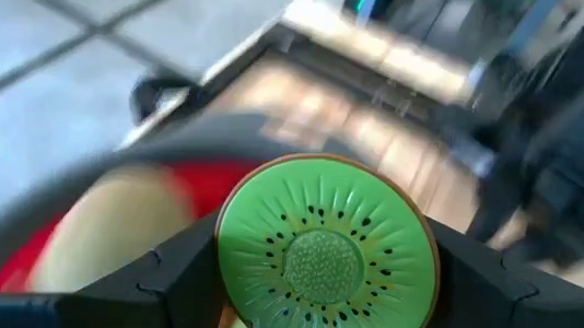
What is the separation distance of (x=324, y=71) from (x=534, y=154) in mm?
351

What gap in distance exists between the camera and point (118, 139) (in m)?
1.394

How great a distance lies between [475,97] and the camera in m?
0.531

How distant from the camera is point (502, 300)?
61 mm

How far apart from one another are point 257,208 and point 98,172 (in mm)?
105

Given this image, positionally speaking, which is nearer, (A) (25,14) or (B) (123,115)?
(B) (123,115)

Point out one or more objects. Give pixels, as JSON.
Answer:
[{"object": "red bowl", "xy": [30, 264]}]

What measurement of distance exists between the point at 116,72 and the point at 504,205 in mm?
1752

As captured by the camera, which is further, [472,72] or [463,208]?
[472,72]

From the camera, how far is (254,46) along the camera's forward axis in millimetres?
535

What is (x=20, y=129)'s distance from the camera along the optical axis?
4.449 ft

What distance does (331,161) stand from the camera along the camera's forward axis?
0.252ft

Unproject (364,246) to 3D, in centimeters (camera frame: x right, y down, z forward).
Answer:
(1.6, 1.8, 7.8)

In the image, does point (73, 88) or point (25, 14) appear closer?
point (73, 88)

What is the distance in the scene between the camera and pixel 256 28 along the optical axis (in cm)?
199.4

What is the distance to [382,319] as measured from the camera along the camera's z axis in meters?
0.078

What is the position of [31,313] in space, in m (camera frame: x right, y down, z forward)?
(-0.026, 0.015, 0.034)

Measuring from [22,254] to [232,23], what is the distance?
6.739ft
